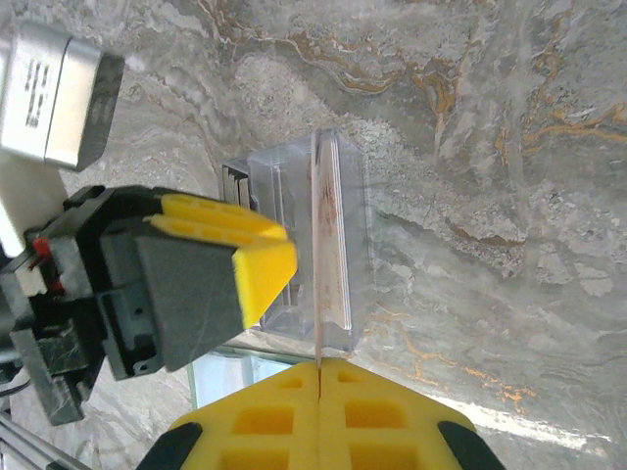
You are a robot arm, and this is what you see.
lens-to-point at 418,176 distance ... 215 mm
camera-to-point at 474,185 distance ... 199 mm
the point at 351,79 vs the point at 137,360 farther ... the point at 351,79
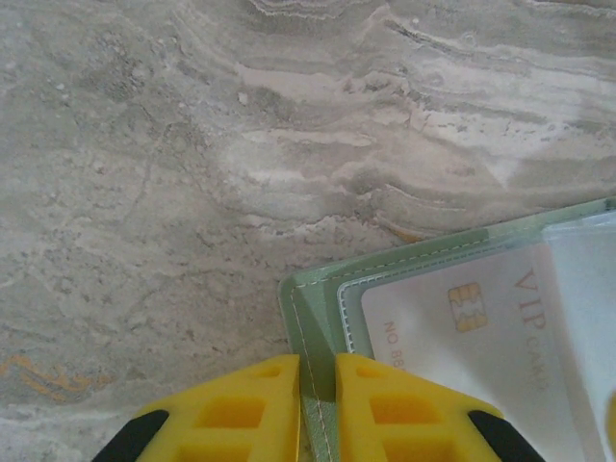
lens-to-point at 292,351 distance ... 94 mm
camera-to-point at 323,269 distance ... 96 mm
the point at 524,110 vs the point at 396,412 farther ... the point at 524,110
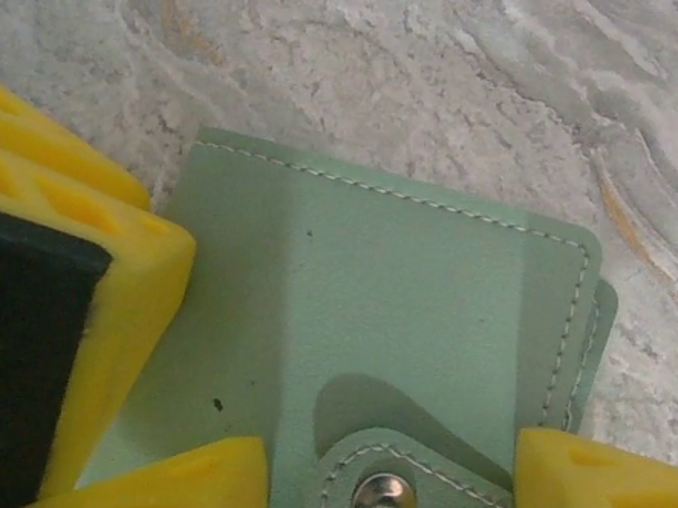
lens-to-point at 267,173 distance ... 106 mm
camera-to-point at 671,357 distance ... 104 mm
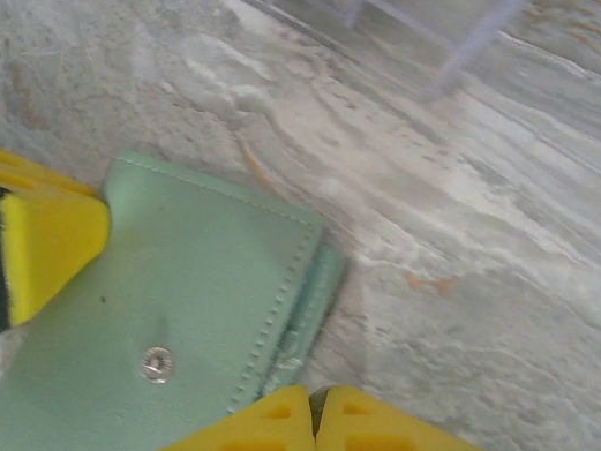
lens-to-point at 230,123 distance ... 144 mm
camera-to-point at 391,436 distance ... 70 mm
